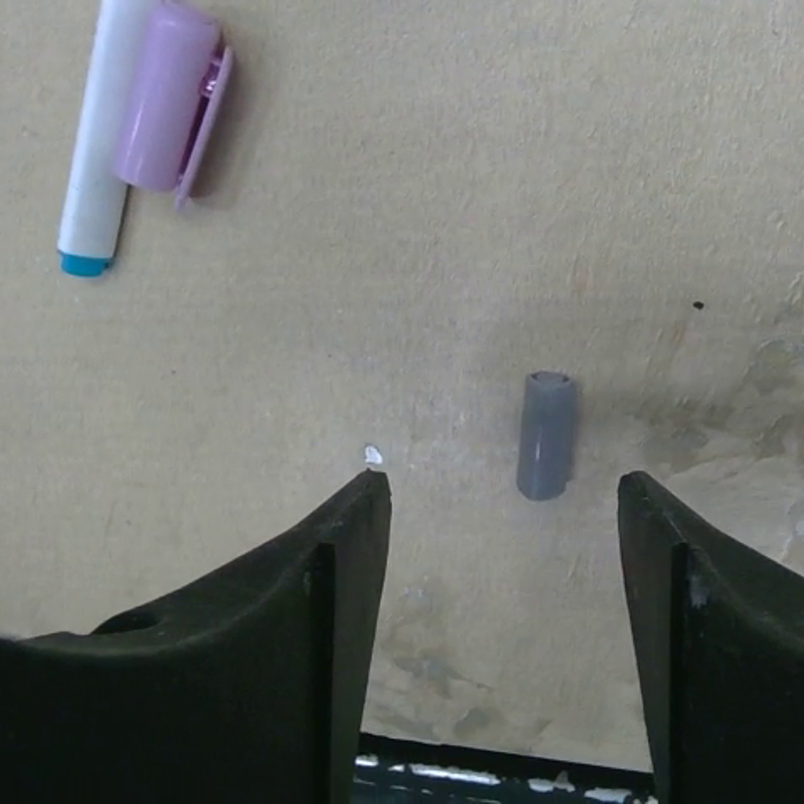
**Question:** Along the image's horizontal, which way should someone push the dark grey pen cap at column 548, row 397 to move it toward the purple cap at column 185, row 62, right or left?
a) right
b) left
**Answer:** b

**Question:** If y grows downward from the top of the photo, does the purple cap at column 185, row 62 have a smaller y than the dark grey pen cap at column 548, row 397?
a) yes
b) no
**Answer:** a

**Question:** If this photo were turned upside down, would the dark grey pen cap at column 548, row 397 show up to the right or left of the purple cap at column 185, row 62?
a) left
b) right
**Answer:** a

